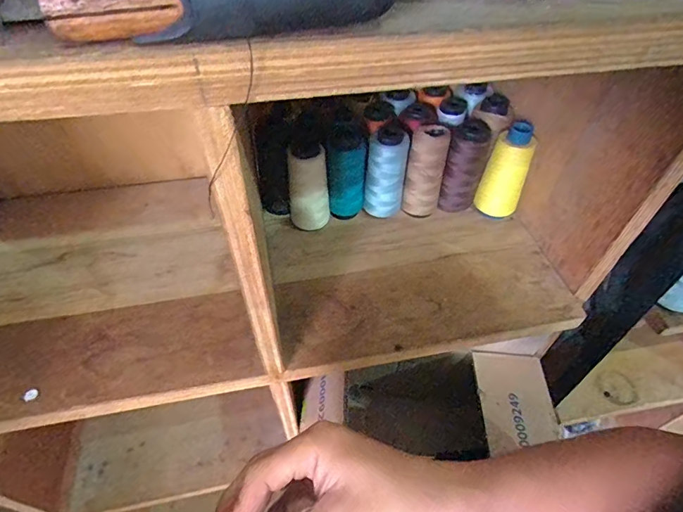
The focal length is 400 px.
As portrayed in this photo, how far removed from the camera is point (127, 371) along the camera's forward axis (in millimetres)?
367

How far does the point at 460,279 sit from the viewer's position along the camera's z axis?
0.450 m

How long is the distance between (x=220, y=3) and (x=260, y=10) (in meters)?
0.015

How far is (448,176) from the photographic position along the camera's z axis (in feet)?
1.562

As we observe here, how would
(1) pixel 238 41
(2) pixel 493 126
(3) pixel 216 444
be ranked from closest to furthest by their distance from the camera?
(1) pixel 238 41 → (2) pixel 493 126 → (3) pixel 216 444

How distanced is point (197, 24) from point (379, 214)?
1.192ft

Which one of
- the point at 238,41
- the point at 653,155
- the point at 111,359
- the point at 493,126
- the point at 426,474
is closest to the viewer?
the point at 238,41

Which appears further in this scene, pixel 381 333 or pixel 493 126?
pixel 493 126

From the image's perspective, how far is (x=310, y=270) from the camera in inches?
17.71

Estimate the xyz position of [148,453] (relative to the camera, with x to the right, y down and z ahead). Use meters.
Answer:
(-0.300, 0.307, 0.620)

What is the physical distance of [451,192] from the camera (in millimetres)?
493

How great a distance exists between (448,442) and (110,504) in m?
0.501

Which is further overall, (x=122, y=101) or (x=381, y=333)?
(x=381, y=333)

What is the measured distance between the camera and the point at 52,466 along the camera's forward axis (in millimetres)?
536

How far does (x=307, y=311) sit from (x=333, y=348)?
4.9 centimetres

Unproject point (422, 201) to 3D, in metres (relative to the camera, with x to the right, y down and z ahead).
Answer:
(0.100, -0.067, 0.493)

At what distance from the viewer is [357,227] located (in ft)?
1.645

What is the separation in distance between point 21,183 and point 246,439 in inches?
18.85

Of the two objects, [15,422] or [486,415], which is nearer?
[15,422]

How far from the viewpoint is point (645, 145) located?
0.332 metres

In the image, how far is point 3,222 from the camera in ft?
1.589

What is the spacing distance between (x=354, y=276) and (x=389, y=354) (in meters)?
0.099

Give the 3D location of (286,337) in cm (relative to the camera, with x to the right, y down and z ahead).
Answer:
(-5.4, 8.1, 39.4)
